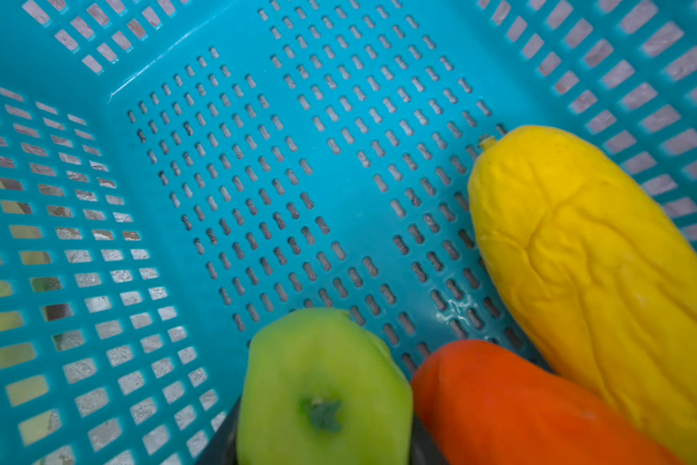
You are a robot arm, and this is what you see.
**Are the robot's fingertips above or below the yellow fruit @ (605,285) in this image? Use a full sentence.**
The robot's fingertips appear below the yellow fruit @ (605,285) in the image.

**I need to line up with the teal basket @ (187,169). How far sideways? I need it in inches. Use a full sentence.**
Lining my fingers up with the teal basket @ (187,169) takes a sideways move of 2.9 inches to the left.

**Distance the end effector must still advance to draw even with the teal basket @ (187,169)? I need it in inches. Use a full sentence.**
The forward distance from the fingertips along the tool axis to the teal basket @ (187,169) is 4.0 inches.

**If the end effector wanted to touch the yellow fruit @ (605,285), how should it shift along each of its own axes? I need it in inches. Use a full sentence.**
In gripper coordinates, the offset from the fingertips to the yellow fruit @ (605,285) is 3.6 inches to the right, 1.4 inches up and 0.4 inches forward.

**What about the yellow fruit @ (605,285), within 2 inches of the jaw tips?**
no

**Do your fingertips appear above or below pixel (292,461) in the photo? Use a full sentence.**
The fingertips appear above pixel (292,461) in the photo.

